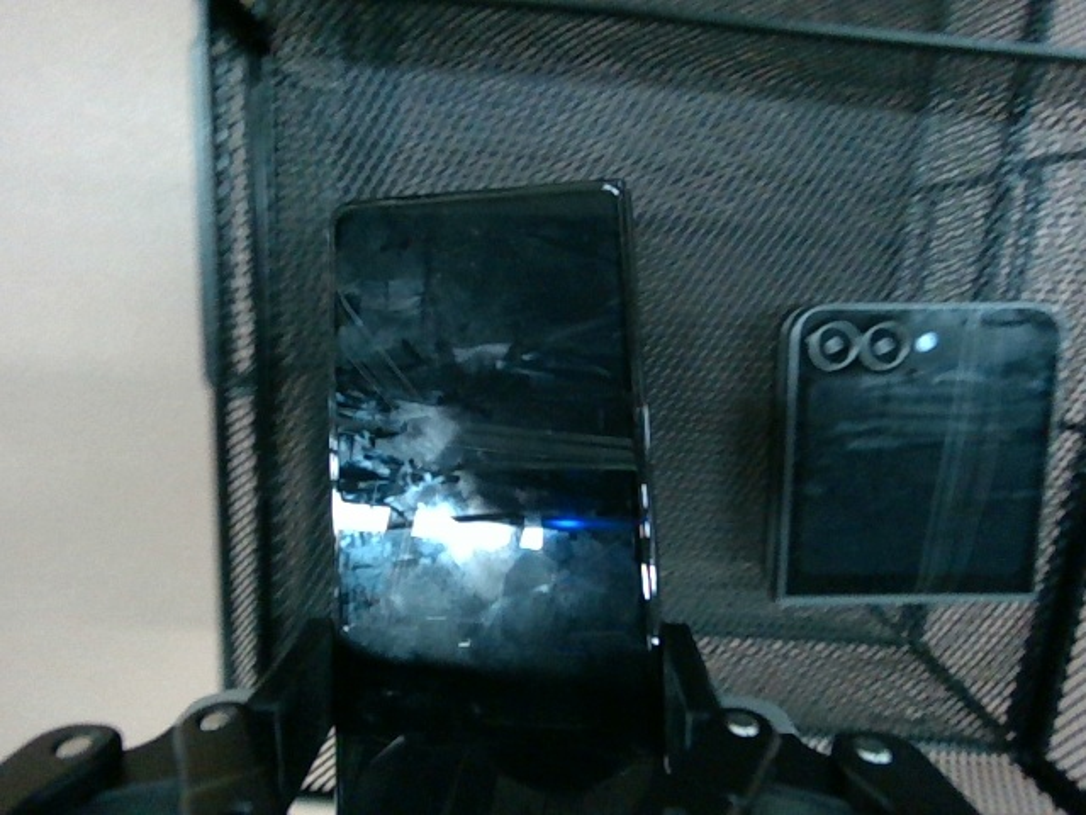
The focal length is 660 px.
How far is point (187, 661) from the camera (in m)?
0.34
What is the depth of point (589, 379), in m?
0.15
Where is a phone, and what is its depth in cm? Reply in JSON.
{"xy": [913, 411], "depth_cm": 17.1}
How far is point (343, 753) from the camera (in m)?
0.14
